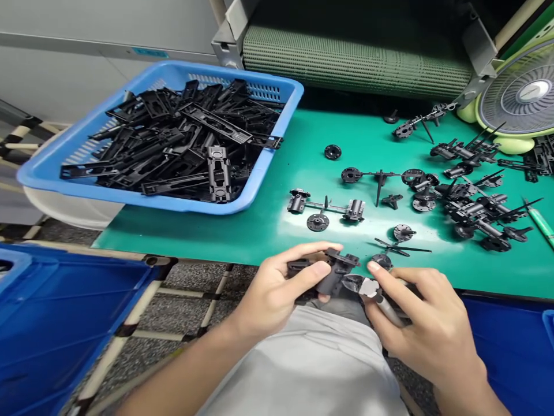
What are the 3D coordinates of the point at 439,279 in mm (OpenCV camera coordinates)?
(147, 87, 141)

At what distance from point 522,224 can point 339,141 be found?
42.9cm

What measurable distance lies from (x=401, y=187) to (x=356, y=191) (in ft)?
0.310

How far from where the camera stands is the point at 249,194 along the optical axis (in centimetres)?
24.1

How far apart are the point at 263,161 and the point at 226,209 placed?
0.306 ft

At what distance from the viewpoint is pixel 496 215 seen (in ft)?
0.829

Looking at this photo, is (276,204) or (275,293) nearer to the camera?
(275,293)

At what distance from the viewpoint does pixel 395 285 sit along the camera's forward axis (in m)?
0.140

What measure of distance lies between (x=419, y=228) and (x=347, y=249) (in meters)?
0.140

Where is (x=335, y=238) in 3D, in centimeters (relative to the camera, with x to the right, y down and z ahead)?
(9.8, 6.8, 29.9)

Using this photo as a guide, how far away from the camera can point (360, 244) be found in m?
0.288

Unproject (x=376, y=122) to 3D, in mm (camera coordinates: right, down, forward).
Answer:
(236, -274, 404)

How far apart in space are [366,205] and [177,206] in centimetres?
27.9

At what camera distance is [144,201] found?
253 mm

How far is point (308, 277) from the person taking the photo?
15.5 centimetres

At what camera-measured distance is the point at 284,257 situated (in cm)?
18.0

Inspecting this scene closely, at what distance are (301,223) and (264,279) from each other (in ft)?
0.529

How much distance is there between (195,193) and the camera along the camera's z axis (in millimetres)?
280

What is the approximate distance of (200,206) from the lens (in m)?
0.243
